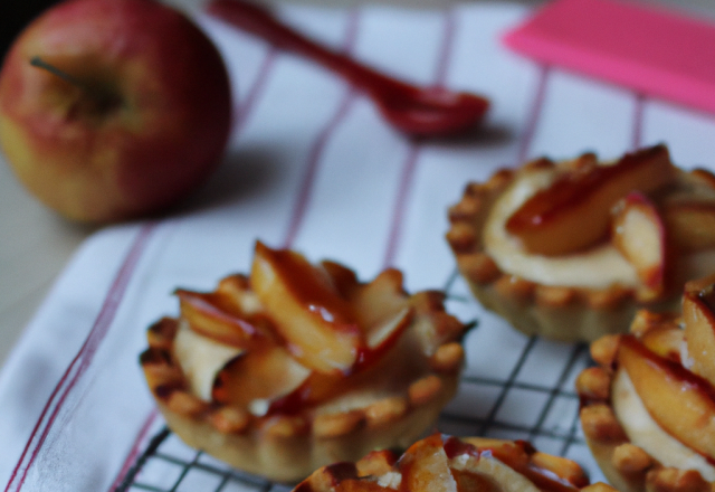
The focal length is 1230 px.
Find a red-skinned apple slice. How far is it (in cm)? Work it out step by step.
Position in the image: (587, 201)
Edges: (517, 237), (667, 154)
Span in the image = sqrt((667 - 517)**2 + (237 - 154)**2) = 171 px
Real span ~ 5.9 cm
Depth = focal length * real span / span in the image = 1230 * 5.9 / 171 = 42.4 cm
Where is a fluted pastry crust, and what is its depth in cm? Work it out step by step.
Position in the image: (313, 422)
Edges: (168, 422), (456, 384)
Span in the image = sqrt((456 - 168)**2 + (422 - 384)**2) = 290 px
Real span ~ 8.8 cm
Depth = focal length * real span / span in the image = 1230 * 8.8 / 290 = 37.3 cm
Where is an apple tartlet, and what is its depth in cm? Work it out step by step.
Position in the image: (303, 366)
Edges: (146, 375), (461, 355)
Span in the image = sqrt((461 - 146)**2 + (375 - 355)**2) = 316 px
Real span ~ 9.7 cm
Depth = focal length * real span / span in the image = 1230 * 9.7 / 316 = 37.8 cm
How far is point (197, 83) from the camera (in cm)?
49.0
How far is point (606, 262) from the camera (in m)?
0.416
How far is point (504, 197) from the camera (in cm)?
45.6
